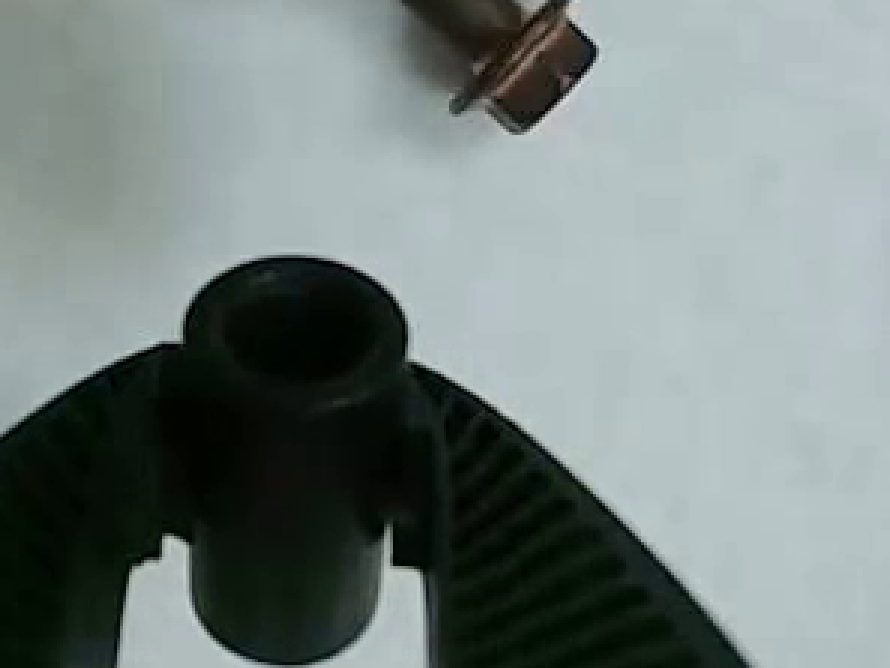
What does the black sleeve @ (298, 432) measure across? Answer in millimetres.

21 mm or so.

